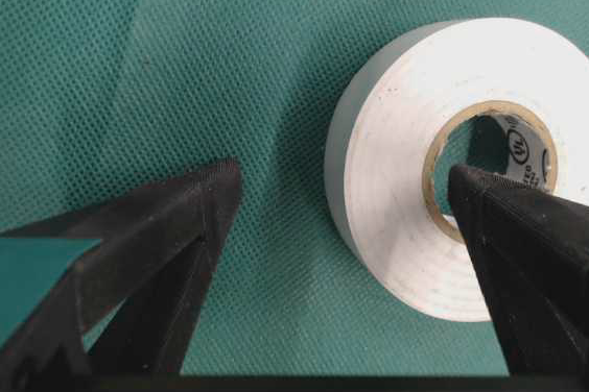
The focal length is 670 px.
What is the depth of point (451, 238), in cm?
15.8
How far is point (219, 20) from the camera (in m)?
0.153
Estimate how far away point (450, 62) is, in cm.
15.1
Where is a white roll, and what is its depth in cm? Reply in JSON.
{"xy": [397, 145], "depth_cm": 15.1}
